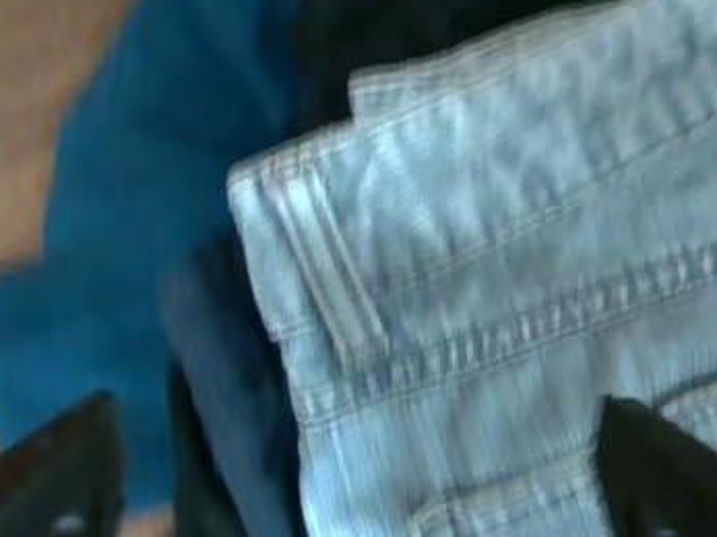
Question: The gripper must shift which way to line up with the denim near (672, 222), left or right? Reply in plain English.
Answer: From the hand's current position, the denim near (672, 222) is to the right.

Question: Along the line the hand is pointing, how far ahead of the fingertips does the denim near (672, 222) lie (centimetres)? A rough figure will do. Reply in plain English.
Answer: Depth-wise, along the approach, the denim near (672, 222) lies in front of the fingers by 8cm.

